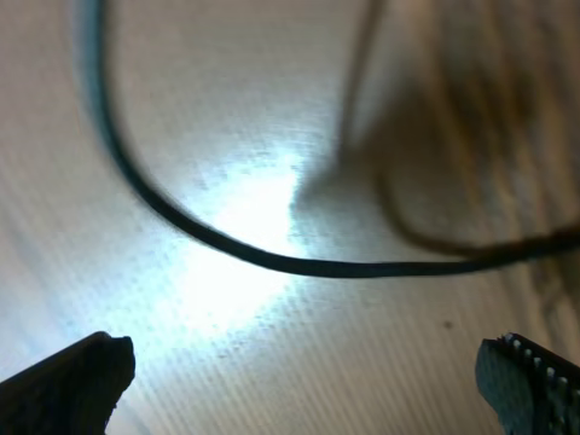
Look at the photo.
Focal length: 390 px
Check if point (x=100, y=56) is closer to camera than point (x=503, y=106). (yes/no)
no
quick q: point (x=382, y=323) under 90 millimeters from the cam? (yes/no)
no
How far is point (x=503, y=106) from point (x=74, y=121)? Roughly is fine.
150 millimeters
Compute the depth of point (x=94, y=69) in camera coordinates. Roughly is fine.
144 millimeters
